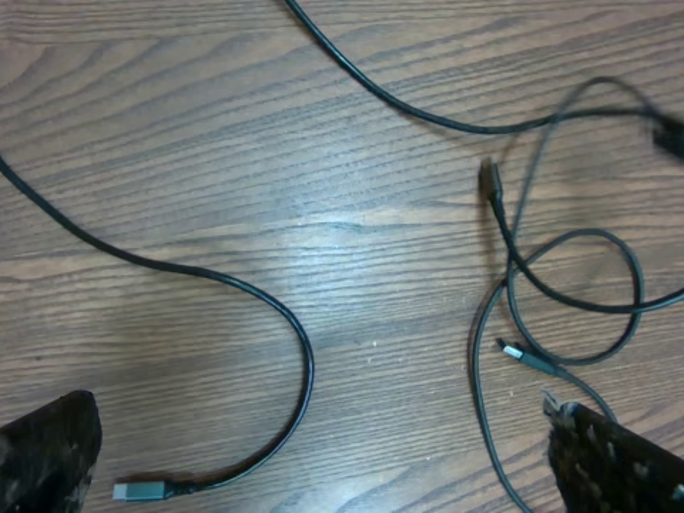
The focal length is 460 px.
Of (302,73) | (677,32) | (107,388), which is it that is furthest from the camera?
(677,32)

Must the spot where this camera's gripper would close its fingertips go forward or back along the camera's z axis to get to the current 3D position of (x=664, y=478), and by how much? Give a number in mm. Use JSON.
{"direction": "back", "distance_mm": 28}

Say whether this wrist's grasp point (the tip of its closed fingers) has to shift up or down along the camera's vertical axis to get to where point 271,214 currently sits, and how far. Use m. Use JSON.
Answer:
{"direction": "up", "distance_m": 0.060}

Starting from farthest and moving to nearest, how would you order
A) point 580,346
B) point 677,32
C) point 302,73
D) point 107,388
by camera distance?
point 677,32
point 580,346
point 302,73
point 107,388

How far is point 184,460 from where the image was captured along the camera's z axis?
269 millimetres

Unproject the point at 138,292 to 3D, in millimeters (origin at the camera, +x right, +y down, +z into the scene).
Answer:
(-120, 21, 270)

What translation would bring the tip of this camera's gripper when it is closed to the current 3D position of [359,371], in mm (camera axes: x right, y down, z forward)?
(14, 38, 195)

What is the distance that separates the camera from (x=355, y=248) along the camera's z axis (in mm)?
295

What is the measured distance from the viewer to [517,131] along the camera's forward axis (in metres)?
0.320

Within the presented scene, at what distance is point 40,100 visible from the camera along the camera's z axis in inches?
10.52

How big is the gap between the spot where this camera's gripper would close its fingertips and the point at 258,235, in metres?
0.201

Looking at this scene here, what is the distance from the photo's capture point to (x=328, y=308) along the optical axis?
28.9 centimetres

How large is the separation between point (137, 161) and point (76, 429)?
0.729ft

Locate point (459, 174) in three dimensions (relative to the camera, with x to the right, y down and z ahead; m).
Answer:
(0.078, -0.055, 0.310)

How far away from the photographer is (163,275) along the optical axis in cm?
27.3

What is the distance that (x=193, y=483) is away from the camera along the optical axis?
0.878 ft

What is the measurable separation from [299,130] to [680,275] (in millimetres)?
289

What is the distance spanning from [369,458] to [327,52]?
260 mm

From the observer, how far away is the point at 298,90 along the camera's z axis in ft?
0.967

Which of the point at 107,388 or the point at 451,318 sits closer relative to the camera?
the point at 107,388

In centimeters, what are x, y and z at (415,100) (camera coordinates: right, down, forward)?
(4.8, -10.4, 30.8)

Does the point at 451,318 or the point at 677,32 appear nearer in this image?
the point at 451,318

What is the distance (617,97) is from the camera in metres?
0.335

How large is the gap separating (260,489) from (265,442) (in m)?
0.028

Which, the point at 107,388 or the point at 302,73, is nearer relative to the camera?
the point at 107,388

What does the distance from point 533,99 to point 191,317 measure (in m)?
0.271
